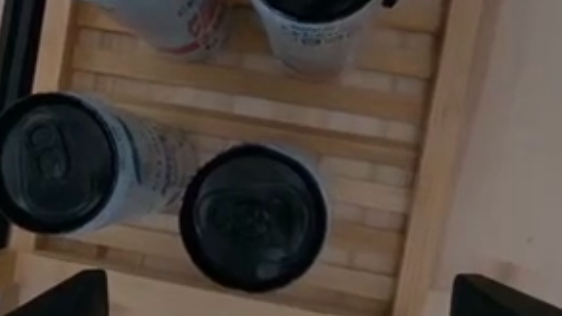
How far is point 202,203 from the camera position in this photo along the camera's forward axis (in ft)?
0.752

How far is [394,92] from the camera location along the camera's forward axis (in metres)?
0.379

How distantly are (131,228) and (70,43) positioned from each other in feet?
0.404

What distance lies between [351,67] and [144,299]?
18.6 cm

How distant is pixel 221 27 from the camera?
36.0cm

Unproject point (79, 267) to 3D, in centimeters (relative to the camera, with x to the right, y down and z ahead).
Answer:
(-12.4, 6.7, 37.2)

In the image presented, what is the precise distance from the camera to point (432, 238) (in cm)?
36.1

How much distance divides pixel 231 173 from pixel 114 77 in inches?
7.67

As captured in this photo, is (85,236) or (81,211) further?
(85,236)

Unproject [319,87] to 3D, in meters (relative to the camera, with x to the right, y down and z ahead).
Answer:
(0.022, -0.042, 0.382)

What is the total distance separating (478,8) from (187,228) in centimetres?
22.6

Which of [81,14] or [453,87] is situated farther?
[81,14]

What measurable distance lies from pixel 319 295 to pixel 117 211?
17.1cm

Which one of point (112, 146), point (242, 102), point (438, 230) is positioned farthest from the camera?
point (242, 102)

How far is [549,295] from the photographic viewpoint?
37.2cm

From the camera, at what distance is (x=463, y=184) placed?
377 millimetres

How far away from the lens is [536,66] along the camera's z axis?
37.6 cm

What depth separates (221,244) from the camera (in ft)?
0.747

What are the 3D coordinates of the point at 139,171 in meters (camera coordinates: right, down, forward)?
(-0.059, 0.006, 0.252)

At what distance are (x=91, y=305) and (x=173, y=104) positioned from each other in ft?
1.006

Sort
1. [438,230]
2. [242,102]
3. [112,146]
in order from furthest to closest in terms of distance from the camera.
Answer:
[242,102], [438,230], [112,146]

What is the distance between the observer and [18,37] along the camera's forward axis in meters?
0.385
